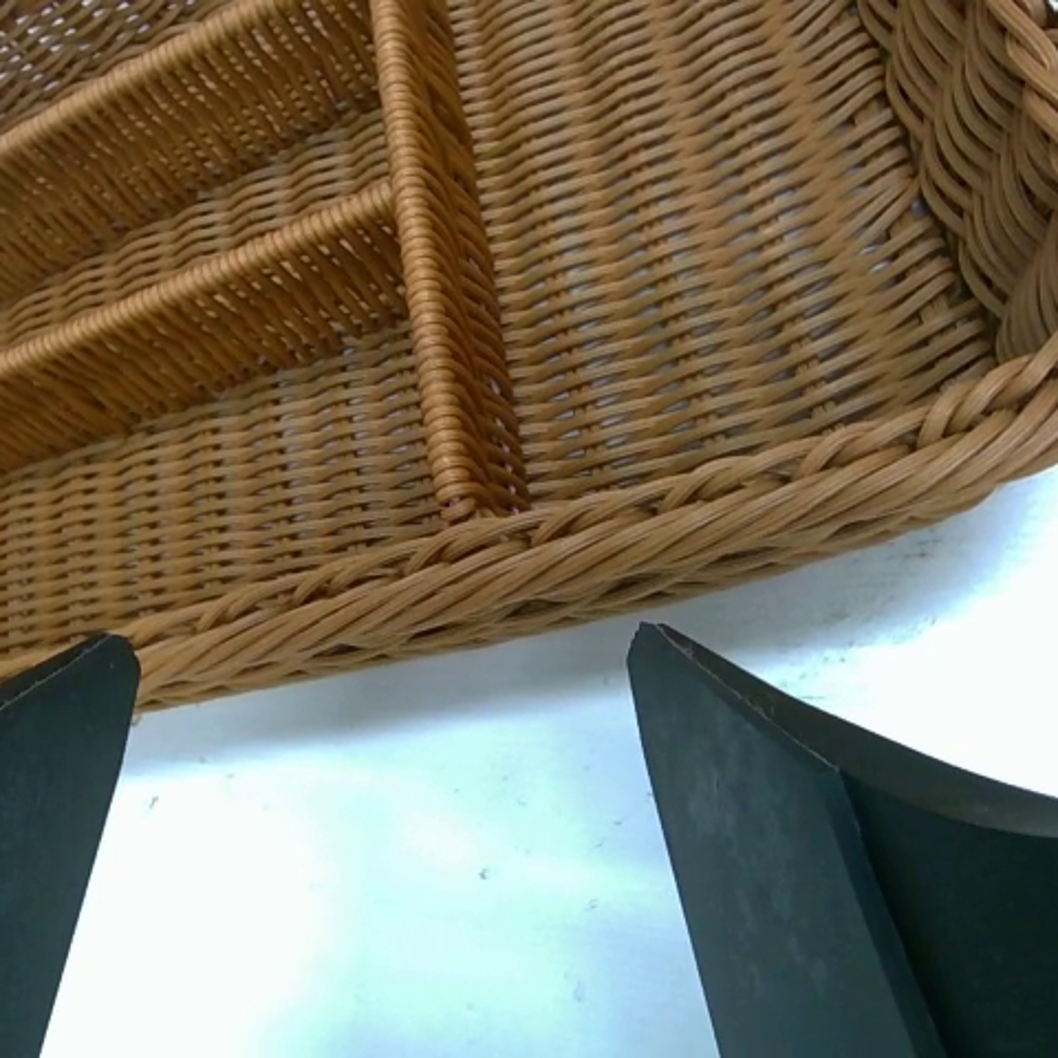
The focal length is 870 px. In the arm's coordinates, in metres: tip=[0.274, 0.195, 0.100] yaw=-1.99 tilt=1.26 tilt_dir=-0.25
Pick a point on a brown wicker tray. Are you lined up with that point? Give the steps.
Brown wicker tray: at (276, 340)
Where the gripper would land, going straight down: (541, 709)
Error right in the image ≈ -0.063 m
Error up in the image ≈ 0.110 m
Image right, in the arm's axes = (cos(yaw), sin(yaw)) = (cos(-1.99), sin(-1.99)) = (-0.407, -0.913)
Image up, in the arm's axes = (-sin(yaw), cos(yaw)) = (0.913, -0.407)
Move = error right · image right + error up · image up = -0.063 · (-0.407, -0.913) + 0.110 · (0.913, -0.407) = (0.126, 0.013) m
New position = tip + move = (0.274, 0.195) + (0.126, 0.013) = (0.400, 0.208) m
Length of the move = √(0.126² + 0.013²) = 0.127 m
Lined up (within 0.02 m)? 0.127 ≥ 0.02, so no
